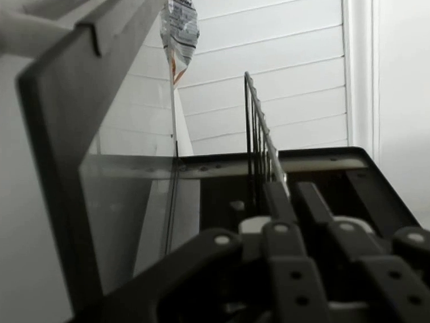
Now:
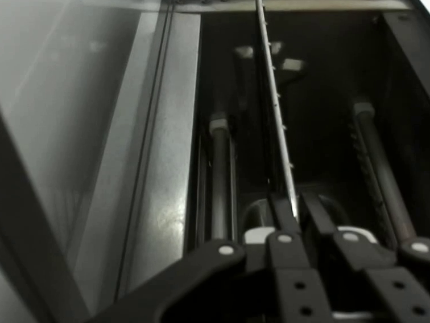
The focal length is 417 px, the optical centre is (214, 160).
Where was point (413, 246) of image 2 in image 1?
on the gripper
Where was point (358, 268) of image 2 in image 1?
on the gripper
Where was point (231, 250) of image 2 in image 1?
on the gripper
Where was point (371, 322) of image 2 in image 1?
on the gripper
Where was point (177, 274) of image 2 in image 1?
on the gripper
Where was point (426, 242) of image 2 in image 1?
on the gripper
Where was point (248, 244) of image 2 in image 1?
on the gripper
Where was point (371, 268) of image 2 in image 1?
on the gripper
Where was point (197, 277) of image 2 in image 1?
on the gripper
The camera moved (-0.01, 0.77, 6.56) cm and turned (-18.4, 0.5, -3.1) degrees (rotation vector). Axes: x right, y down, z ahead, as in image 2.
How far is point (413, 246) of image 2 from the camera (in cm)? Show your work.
Same point in image 1: it moves with the camera, so can't triangulate
Depth by eye ≈ 11.8 cm
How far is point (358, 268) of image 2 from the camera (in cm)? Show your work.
Same point in image 1: it moves with the camera, so can't triangulate
Depth by eye ≈ 10.3 cm
